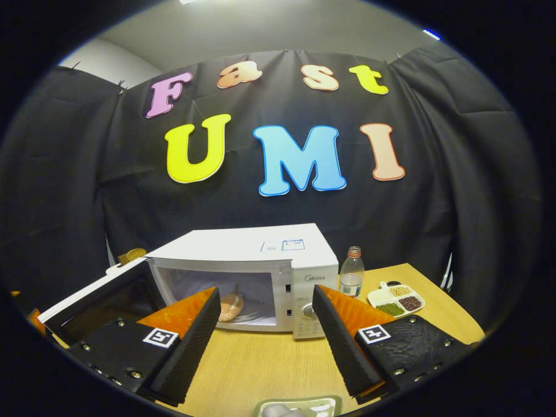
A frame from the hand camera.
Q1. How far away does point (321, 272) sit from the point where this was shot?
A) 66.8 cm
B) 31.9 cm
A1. B)

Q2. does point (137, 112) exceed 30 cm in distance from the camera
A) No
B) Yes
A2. B)

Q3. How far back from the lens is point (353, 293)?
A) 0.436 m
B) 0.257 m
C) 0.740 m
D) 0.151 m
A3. A)

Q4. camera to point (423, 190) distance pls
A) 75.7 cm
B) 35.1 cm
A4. A)

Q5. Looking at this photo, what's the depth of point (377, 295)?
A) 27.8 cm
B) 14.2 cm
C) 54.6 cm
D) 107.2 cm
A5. C)

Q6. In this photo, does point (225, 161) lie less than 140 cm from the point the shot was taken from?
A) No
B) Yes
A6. B)

